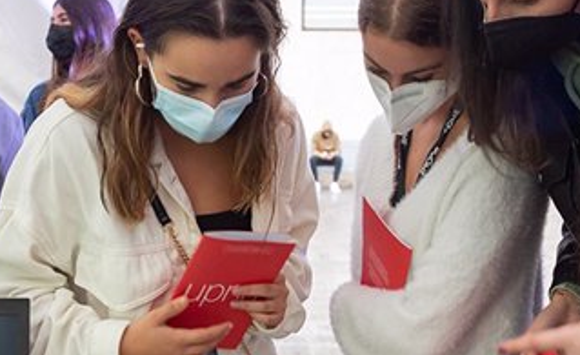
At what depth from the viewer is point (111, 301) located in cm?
116

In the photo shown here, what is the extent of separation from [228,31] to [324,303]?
3.99 metres

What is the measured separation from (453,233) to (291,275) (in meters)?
0.33

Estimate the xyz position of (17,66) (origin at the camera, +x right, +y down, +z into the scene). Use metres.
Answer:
(-0.73, -0.30, 2.19)

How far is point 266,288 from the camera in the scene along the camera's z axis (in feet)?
3.80

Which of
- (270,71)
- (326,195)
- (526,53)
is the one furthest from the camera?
(326,195)

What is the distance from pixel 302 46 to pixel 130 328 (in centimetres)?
986

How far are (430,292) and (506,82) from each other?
0.99 feet

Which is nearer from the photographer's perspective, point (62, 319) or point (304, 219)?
point (62, 319)

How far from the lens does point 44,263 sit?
117 centimetres

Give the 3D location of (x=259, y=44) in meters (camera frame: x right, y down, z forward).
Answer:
(-0.05, -0.19, 1.21)

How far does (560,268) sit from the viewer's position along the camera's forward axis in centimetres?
119

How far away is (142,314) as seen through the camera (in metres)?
1.17

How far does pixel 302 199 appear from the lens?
4.64ft

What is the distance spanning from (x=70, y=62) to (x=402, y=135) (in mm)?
1323

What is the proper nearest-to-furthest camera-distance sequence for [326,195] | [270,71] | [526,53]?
1. [526,53]
2. [270,71]
3. [326,195]

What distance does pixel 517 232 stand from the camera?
3.68 feet

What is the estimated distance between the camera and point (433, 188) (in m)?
1.14

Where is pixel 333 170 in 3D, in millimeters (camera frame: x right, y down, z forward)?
(546, -83, 10354)

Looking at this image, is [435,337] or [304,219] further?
[304,219]

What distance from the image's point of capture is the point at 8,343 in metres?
1.01

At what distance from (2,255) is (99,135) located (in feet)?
0.73

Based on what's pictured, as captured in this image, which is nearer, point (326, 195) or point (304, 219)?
point (304, 219)
